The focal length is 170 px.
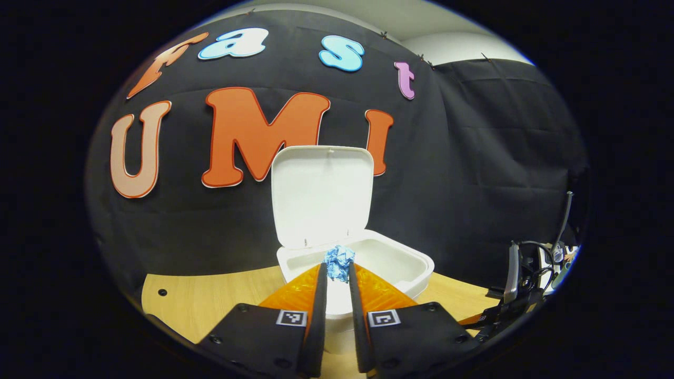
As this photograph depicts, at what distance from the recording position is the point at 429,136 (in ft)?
2.675

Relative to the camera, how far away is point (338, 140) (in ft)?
1.816

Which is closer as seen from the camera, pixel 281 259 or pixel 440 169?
pixel 281 259

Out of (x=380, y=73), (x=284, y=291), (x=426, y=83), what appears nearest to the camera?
(x=284, y=291)

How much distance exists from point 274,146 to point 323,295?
0.464 metres

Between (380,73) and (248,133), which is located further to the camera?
(380,73)

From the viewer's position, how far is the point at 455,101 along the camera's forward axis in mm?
761

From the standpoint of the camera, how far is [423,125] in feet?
2.572

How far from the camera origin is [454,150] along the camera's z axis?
866mm

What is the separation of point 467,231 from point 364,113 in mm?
1001

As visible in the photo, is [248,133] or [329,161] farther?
[248,133]

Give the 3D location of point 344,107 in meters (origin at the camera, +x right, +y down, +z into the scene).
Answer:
(0.029, -0.345, 0.524)

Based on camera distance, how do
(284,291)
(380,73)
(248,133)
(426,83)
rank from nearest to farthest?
(284,291) < (248,133) < (380,73) < (426,83)

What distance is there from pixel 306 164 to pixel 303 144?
0.838ft

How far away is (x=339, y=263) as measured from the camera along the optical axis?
147mm

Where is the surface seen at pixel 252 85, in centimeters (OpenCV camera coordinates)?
(-24.2, -35.4, 34.8)

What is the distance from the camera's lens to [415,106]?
730 millimetres

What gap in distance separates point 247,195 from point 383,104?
664 millimetres

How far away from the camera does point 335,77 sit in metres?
0.468

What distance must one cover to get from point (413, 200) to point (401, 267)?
65.6 cm

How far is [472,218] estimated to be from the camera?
2.596 feet

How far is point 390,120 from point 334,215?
58.1 centimetres

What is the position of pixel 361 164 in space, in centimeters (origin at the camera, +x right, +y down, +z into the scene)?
(5.0, -6.3, 32.2)
